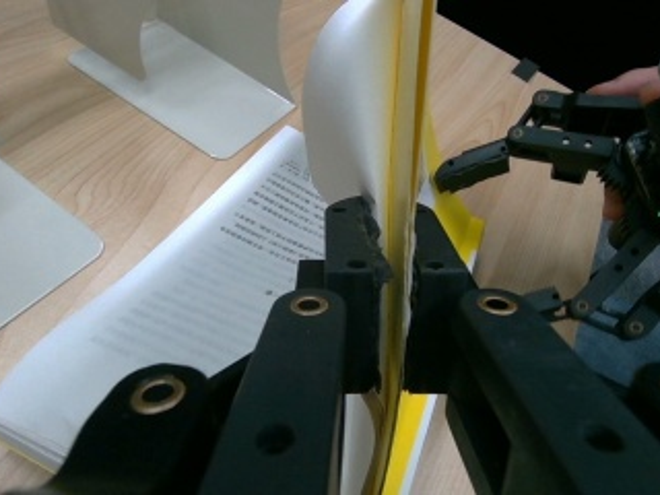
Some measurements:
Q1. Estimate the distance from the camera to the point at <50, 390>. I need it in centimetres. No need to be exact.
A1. Approx. 19 centimeters

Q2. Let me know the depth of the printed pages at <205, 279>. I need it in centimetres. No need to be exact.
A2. Approx. 24 centimeters

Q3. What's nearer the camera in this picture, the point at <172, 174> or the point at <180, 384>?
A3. The point at <180, 384>

